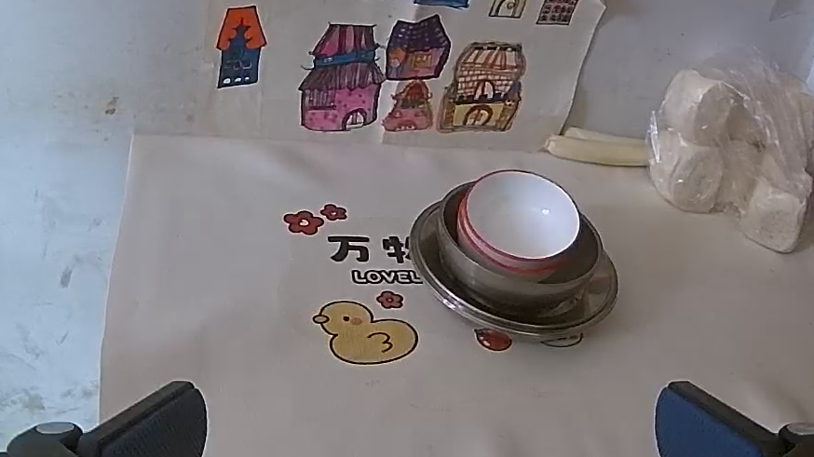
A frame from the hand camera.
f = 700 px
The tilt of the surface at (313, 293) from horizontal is 0°.
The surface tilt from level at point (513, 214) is 14°.
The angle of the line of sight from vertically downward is 53°.
